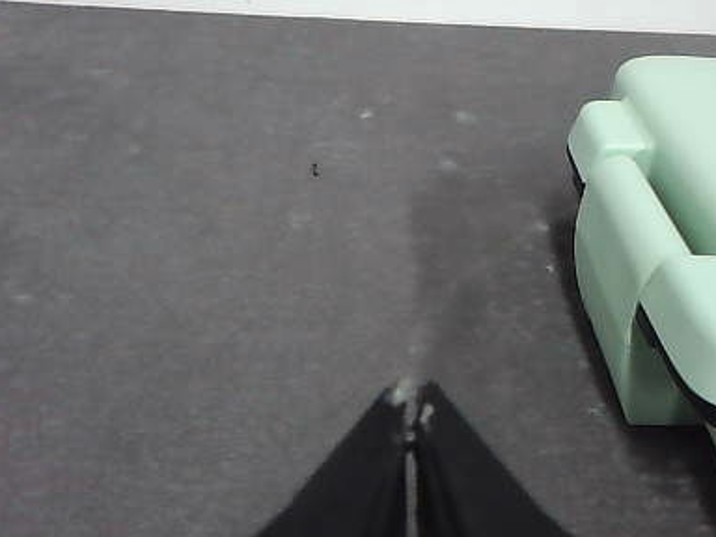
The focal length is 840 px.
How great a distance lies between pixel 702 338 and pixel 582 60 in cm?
44.2

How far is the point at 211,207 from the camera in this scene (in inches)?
16.84

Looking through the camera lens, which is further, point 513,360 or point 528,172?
point 528,172

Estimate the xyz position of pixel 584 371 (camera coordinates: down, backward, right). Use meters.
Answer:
(0.041, -0.331, 0.089)

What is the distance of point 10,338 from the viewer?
0.34 m

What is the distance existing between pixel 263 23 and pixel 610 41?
0.28 meters

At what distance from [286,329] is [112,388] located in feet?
0.23

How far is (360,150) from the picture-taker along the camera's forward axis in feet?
1.61

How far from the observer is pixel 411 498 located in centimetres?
11.5

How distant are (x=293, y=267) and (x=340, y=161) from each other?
0.363 feet

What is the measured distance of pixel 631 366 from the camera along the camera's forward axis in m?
0.29

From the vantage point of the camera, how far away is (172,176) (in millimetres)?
455

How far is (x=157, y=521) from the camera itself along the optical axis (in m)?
0.27

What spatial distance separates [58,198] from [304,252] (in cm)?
13.2

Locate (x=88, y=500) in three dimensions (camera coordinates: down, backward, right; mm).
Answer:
(72, -276, -83)

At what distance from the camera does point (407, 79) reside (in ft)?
1.93

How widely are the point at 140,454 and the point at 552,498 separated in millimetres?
137

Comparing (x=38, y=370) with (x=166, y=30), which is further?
(x=166, y=30)

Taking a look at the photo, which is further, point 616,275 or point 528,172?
point 528,172

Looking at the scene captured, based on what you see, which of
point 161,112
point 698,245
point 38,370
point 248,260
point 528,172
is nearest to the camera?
point 698,245

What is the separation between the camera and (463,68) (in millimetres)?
610

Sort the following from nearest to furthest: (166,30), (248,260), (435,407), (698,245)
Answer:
(435,407) → (698,245) → (248,260) → (166,30)

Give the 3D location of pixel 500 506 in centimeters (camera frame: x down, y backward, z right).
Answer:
(2.4, -8.6, 1.4)
